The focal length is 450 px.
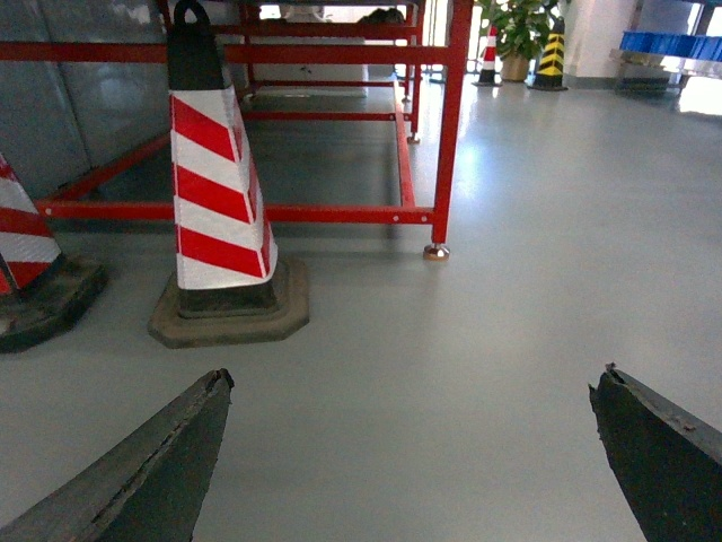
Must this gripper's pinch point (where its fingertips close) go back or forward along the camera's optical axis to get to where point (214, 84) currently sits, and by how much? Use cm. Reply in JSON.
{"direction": "forward", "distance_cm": 75.3}

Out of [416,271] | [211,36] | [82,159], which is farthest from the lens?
[82,159]

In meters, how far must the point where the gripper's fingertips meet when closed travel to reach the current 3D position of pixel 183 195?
0.930

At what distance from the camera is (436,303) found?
1143mm

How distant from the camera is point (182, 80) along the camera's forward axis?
844mm

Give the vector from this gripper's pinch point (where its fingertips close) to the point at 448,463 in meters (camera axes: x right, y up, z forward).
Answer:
(0.125, -0.283, 0.651)

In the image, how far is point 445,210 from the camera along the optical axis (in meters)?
1.278

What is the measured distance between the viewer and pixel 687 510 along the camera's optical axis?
73 millimetres

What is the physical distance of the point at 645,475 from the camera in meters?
0.082

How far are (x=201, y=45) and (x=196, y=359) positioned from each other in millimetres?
618

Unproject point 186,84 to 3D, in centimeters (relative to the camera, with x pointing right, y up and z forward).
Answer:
(-34.2, 37.1, 84.7)

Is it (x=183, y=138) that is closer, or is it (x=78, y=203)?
(x=183, y=138)

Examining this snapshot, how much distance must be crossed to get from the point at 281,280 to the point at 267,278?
0.113m

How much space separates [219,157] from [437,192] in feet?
1.965

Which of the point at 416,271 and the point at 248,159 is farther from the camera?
the point at 416,271

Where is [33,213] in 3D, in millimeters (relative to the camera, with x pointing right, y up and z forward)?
(-783, 156, 1050)

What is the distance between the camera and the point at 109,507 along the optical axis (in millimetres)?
65

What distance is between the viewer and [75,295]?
1067mm

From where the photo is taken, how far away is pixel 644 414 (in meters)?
0.081

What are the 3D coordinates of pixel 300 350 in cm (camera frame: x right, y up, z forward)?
(-14.7, -15.3, 98.5)

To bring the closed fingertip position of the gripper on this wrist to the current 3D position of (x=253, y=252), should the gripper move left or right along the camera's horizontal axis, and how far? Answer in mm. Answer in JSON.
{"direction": "left", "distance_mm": 262}

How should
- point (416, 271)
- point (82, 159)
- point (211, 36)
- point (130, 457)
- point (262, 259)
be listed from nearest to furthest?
point (130, 457), point (211, 36), point (262, 259), point (416, 271), point (82, 159)

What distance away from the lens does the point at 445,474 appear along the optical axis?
0.734 m

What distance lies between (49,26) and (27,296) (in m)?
1.096

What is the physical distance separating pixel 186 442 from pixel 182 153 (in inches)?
36.24

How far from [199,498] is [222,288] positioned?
97.5 cm

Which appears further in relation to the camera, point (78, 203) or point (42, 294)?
point (78, 203)
